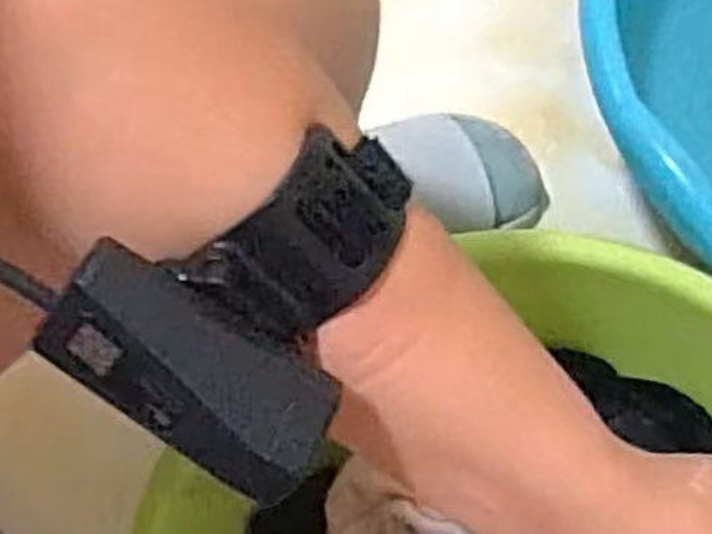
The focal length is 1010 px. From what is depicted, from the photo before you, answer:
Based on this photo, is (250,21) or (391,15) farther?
(391,15)

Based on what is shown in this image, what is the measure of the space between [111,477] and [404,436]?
51.2 cm

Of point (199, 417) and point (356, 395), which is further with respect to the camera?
point (356, 395)

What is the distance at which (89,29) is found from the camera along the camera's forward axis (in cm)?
25.0

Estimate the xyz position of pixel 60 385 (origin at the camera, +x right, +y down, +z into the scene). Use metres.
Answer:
(-0.212, 0.087, 0.737)

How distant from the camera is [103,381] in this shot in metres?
0.241

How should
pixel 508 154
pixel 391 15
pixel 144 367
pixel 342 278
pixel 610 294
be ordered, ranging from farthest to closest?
pixel 391 15 > pixel 508 154 > pixel 610 294 > pixel 342 278 > pixel 144 367

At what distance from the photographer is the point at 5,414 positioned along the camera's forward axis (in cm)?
73.3

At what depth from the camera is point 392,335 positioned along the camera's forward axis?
26.7 centimetres

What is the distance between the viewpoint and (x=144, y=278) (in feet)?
0.789

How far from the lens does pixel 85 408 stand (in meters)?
0.743

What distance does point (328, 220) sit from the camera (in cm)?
25.8

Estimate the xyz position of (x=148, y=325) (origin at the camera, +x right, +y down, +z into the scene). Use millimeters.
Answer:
(-48, 14, 236)

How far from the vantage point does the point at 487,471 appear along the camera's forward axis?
282 millimetres

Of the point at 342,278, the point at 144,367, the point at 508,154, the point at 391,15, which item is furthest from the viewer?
the point at 391,15

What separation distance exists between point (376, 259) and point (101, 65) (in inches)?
3.19

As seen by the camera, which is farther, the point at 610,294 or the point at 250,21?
the point at 610,294

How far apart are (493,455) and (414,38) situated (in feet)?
2.024

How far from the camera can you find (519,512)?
11.27 inches

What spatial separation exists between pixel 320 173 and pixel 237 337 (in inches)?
1.81

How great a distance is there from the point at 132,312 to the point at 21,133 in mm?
55

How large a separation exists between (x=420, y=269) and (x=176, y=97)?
0.076 m

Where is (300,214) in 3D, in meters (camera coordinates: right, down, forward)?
(-0.014, -0.012, 0.256)
